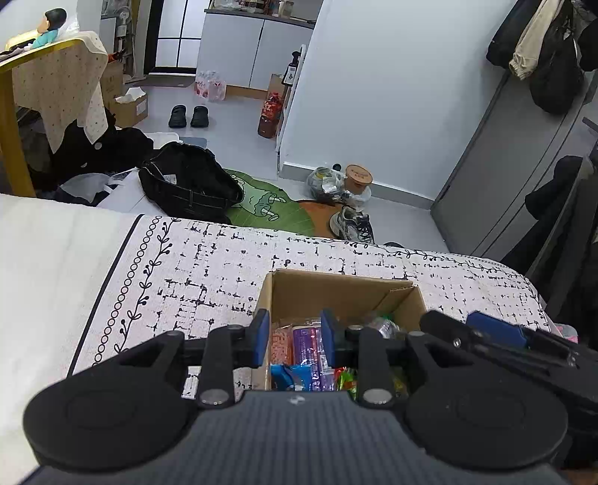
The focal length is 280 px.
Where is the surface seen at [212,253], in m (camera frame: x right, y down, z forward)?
(-0.111, 0.005, 0.353)

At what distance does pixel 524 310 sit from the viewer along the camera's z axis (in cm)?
40.2

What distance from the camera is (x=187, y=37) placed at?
6.499 feet

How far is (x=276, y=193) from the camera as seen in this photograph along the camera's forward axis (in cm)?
125.3

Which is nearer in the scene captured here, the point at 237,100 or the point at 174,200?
the point at 174,200

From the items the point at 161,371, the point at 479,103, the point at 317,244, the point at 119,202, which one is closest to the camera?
the point at 161,371

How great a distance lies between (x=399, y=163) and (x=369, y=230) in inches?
20.89

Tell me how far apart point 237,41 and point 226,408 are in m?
2.440

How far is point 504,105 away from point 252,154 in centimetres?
138.2

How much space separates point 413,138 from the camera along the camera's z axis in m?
1.231

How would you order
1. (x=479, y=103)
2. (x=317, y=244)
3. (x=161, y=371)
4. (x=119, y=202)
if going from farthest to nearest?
(x=479, y=103), (x=119, y=202), (x=317, y=244), (x=161, y=371)

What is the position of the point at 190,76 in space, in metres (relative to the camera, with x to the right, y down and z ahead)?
(-1.072, -1.748, 2.262)

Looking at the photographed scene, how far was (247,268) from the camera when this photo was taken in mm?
349

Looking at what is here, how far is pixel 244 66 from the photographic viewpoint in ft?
6.259

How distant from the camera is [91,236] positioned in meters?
0.314

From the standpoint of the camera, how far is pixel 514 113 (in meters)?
0.881

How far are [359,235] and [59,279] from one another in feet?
3.154

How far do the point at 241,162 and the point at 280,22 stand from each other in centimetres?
135.8

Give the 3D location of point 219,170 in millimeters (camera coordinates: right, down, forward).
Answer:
(-297, -303, 1012)

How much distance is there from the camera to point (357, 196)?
1.271 metres

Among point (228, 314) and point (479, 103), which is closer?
point (228, 314)

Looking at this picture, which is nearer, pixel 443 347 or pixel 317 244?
pixel 443 347

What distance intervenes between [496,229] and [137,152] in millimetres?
1659
